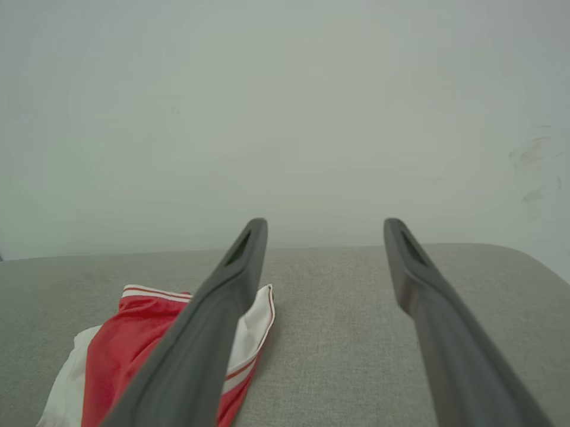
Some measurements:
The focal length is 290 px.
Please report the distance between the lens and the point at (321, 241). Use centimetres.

68.8 cm.

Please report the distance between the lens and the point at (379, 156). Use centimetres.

59.2 cm.

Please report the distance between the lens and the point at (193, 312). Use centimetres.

7.6 cm.

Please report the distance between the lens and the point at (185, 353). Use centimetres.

6.7 cm.

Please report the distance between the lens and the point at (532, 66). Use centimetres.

47.4 cm.

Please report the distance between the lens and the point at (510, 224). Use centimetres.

58.3 cm.

